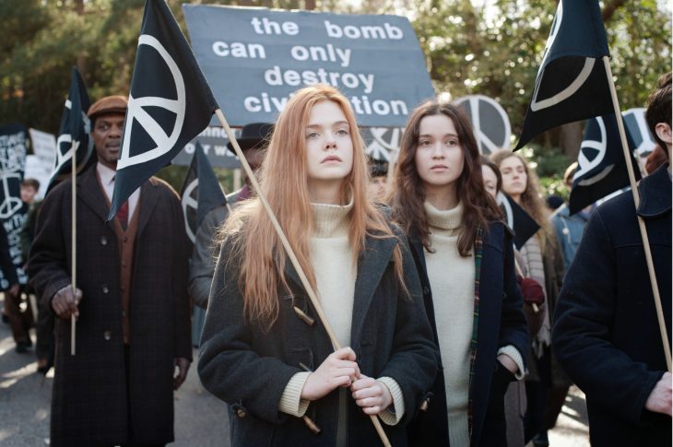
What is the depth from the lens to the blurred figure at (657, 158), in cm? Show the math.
Opposite edges: (645, 171), (666, 154)
True size parallel to the image plane ≈ 11.5 cm
Size in pixels = √((666 - 645)² + (171 - 154)²) = 27 px
Focal length ≈ 870 px
Distance from the camera = focal length × true size / size in pixels = 870 × 11.5 / 27 = 370.6 cm
